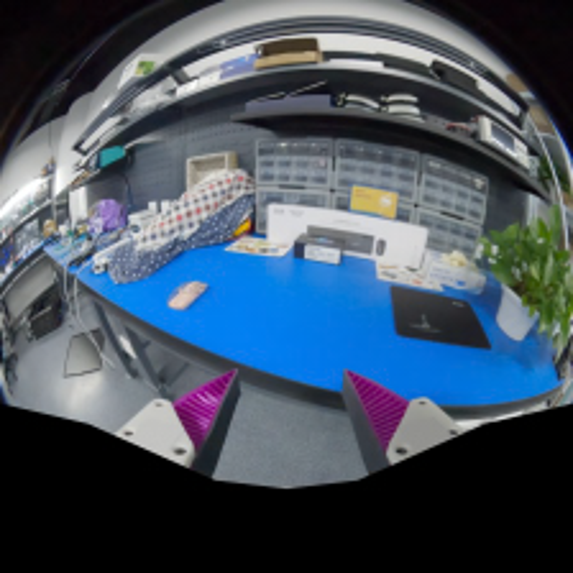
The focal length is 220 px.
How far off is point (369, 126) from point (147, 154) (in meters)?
1.351

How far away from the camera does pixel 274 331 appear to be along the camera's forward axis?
15.12 inches

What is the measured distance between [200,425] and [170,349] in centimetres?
35.1

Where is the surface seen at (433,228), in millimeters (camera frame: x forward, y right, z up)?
(624, 499, 193)

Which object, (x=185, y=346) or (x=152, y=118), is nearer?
(x=185, y=346)

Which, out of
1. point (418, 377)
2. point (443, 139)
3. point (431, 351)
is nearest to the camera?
point (418, 377)

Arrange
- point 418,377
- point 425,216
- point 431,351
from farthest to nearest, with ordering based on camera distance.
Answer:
point 425,216, point 431,351, point 418,377

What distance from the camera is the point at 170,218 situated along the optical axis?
26.55 inches

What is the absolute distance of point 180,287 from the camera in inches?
18.95

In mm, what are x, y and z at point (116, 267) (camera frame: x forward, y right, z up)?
(546, -535, 58)

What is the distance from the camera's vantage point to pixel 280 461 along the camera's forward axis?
0.741 m

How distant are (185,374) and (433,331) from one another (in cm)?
117.2

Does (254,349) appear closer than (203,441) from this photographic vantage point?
No

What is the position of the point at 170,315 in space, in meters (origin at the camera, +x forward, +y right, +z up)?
(0.404, -0.235, -0.061)

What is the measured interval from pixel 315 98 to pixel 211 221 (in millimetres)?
552

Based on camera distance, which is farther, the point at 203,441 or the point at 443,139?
the point at 443,139

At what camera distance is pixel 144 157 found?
108.0 centimetres

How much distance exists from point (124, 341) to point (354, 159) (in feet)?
3.695

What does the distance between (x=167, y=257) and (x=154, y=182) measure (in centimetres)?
90.0

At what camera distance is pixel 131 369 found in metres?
1.040

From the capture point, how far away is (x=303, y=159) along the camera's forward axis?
0.681 m

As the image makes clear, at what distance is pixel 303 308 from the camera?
0.450 m

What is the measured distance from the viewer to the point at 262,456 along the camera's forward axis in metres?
0.761
